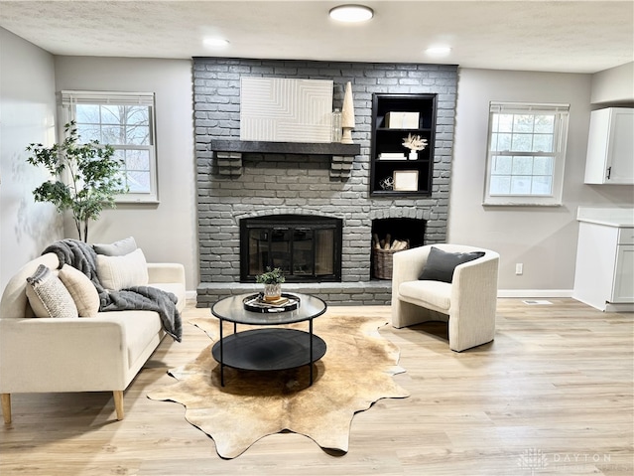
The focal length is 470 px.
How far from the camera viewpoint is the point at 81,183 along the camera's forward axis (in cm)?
477

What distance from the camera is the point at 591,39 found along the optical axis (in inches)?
146

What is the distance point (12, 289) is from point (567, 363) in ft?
11.8

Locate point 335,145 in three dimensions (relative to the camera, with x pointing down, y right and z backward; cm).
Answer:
(-91, 19, -467)

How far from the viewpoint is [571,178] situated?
5202 millimetres

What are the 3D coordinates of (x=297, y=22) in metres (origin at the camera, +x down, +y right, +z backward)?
(-1.54, -0.14, -3.39)

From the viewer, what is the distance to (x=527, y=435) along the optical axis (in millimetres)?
2476

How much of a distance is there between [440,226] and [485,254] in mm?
1252

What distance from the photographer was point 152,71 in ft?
15.2

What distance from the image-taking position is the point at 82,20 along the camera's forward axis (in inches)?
134

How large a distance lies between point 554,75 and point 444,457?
14.2 ft

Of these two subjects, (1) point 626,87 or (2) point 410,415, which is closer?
(2) point 410,415

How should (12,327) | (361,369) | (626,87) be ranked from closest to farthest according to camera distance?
(12,327)
(361,369)
(626,87)

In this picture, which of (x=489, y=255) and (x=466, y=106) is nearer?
(x=489, y=255)

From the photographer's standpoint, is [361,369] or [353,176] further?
[353,176]

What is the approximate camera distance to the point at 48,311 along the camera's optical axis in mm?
2514

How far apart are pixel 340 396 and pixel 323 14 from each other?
2480 millimetres

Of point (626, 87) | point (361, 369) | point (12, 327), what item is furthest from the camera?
point (626, 87)

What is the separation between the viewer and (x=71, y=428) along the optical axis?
2.48m

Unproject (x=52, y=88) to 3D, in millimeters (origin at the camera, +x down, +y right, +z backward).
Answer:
(-1423, -2532, -4533)

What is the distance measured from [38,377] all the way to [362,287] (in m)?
3.08

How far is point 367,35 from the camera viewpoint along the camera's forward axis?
3705 millimetres

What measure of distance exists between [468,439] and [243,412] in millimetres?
1205
